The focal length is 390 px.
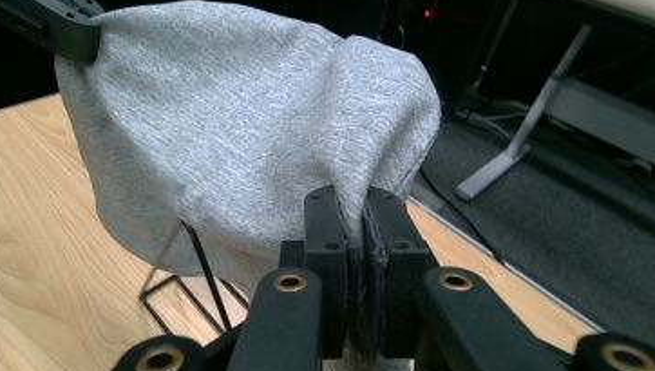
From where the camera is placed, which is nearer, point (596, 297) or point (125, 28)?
point (125, 28)

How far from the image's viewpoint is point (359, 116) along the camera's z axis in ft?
0.423

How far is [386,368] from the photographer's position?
0.095m

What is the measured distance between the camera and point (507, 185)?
152.7cm

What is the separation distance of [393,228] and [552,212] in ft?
5.199

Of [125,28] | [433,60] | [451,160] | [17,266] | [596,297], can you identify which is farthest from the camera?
[433,60]

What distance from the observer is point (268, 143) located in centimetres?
16.5

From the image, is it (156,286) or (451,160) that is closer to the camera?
(156,286)

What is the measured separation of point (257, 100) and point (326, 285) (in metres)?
0.121

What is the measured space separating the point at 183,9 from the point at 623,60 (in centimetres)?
173.7

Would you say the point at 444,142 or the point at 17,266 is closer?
the point at 17,266

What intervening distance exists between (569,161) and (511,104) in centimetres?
39.2

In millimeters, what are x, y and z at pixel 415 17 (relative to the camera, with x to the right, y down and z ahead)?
(392, -755, 1785)

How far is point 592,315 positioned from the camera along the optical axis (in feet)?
3.786

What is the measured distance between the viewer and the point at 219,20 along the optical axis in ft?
0.589

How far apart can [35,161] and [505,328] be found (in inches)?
19.80

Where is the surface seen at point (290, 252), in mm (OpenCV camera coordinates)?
(-8, 15, 89)

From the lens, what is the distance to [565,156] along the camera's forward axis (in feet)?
5.641

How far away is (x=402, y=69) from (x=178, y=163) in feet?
0.333

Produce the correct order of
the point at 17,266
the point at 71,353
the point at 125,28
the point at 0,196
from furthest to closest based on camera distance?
the point at 0,196, the point at 17,266, the point at 71,353, the point at 125,28

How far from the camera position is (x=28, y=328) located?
296 millimetres

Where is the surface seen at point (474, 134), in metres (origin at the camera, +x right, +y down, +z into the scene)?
(0.644, -0.221, 1.747)

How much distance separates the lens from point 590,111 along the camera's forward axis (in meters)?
1.356
